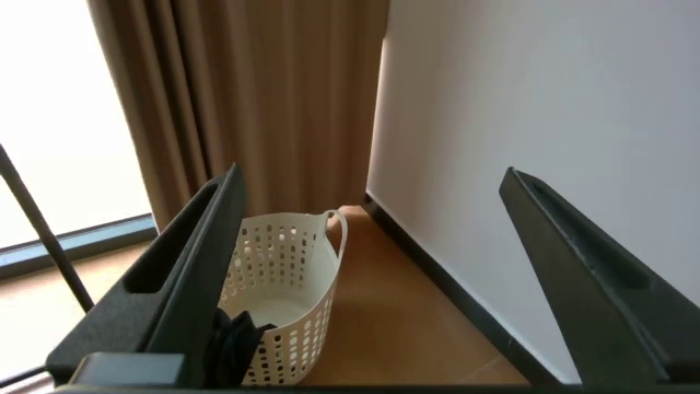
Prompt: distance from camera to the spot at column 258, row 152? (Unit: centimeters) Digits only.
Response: 107

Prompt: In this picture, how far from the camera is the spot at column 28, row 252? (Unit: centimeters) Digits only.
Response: 112

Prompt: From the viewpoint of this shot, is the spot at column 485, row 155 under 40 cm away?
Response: No

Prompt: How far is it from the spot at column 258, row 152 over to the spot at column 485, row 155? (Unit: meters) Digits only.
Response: 0.64

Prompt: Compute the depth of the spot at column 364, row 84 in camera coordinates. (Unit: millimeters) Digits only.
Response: 1215

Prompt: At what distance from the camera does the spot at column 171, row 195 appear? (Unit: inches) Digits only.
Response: 40

